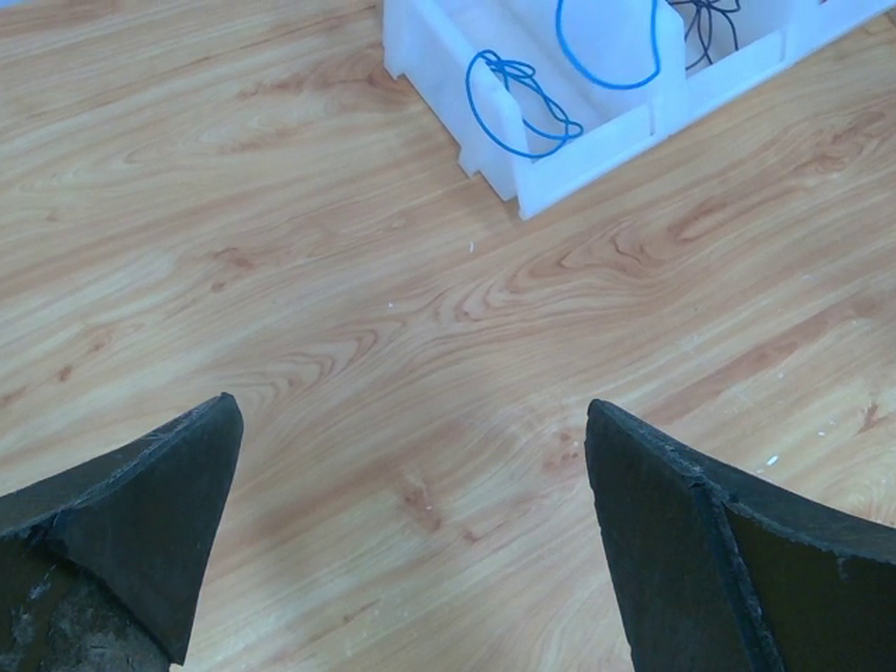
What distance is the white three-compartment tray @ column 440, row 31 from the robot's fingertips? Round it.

10in.

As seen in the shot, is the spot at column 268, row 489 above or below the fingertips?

Below.

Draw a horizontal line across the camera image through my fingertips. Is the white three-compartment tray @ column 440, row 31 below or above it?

Above.

